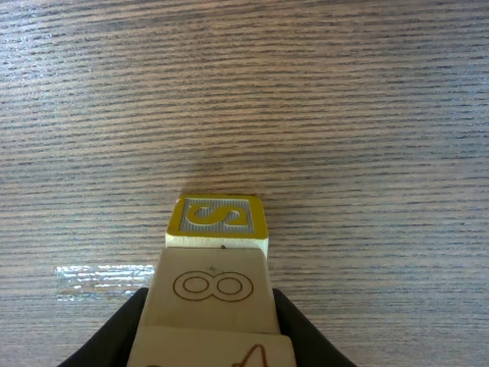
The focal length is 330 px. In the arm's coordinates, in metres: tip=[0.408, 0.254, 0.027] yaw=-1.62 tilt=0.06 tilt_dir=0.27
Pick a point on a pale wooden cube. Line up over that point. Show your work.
Pale wooden cube: at (211, 295)
Where the gripper would land: (211, 237)
Error right in the picture ~ 0.000 m
Error up in the picture ~ 0.014 m (measured in the arm's xy plane; from this camera angle, the point appears below the landing spot)
Picture right, in the arm's axes = (cos(yaw), sin(yaw)) = (cos(-1.62), sin(-1.62)) = (-0.049, -0.999)
Picture up, in the arm's axes = (-sin(yaw), cos(yaw)) = (0.999, -0.049)
Move = error right * picture right + error up * picture up = 0.000 * (-0.049, -0.999) + 0.014 * (0.999, -0.049) = (0.014, -0.001) m
Target = tip + move = (0.408, 0.254) + (0.014, -0.001) = (0.422, 0.253) m
Length of the move = sqrt(0.014**2 + (-0.001)**2) = 0.014 m
Already lined up (within 0.02 m)? 0.014 < 0.02, so yes
